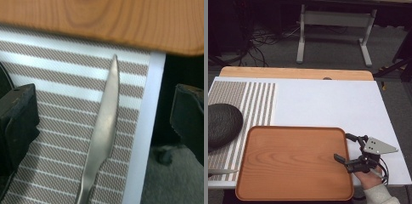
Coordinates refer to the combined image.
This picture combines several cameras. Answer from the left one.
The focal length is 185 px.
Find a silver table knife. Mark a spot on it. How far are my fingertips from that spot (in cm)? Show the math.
Where the fingertips would meet: at (108, 105), depth ≈ 11.2 cm
Silver table knife: at (103, 128), depth ≈ 17.3 cm
Ahead = object depth - fingertip depth = 17.3 - 11.2 = 6.1 cm
Right of the fingertips ≈ 0.1 cm
Down from the fingertips ≈ 2.2 cm
Distance = √(ahead² + right² + down²) = √(6.1² + 0.1² + 2.2²) = 6.5 cm
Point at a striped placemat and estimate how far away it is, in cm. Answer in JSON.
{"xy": [56, 85], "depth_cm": 18.7}
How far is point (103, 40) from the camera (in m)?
0.18
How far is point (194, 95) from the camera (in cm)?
8.9
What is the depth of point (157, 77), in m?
0.18
